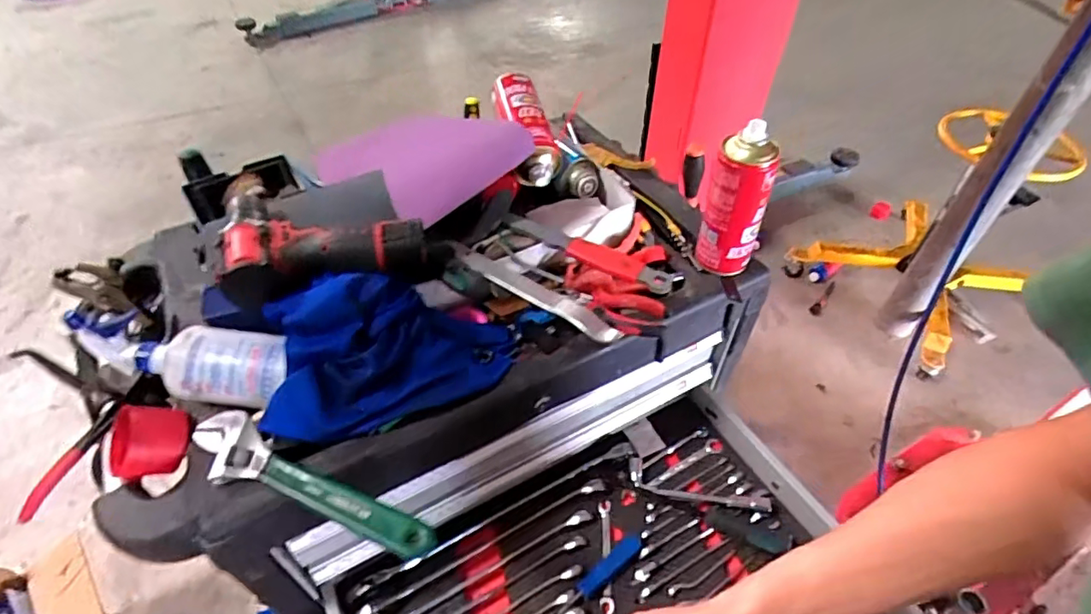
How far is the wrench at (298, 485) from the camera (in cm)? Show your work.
Edges: (200, 422), (419, 557)
Actual span across the line of sight: about 22.8 cm
Apparent span = sqrt((419 - 200)^2 + (557 - 422)^2) = 257 px
Focal length: about 560 px
Distance from the camera = focal length * actual span / apparent span = 560 * 22.8 / 257 = 49.7 cm
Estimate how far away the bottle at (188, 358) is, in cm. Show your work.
Edges: (76, 342), (287, 369)
Actual span across the line of sight: about 20.6 cm
Apparent span = sqrt((287 - 76)^2 + (369 - 342)^2) = 213 px
Distance from the camera = focal length * actual span / apparent span = 560 * 20.6 / 213 = 54.2 cm
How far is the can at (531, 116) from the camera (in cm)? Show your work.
Edges: (508, 72), (545, 186)
Actual span across the line of sight: about 16.5 cm
Apparent span = sqrt((545 - 508)^2 + (186 - 72)^2) = 120 px
Distance from the camera = focal length * actual span / apparent span = 560 * 16.5 / 120 = 77.0 cm
